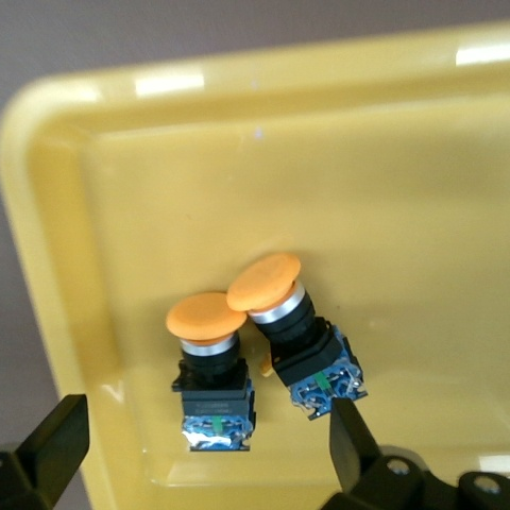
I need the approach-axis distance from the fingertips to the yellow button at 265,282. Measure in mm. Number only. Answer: 31
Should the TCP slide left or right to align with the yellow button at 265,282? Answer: right
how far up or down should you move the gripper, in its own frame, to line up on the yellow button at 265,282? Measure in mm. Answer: up by 45
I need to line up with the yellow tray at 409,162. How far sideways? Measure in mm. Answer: right by 90
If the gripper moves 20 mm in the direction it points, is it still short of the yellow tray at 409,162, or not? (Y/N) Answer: Y.
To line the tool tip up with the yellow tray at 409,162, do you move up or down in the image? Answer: up
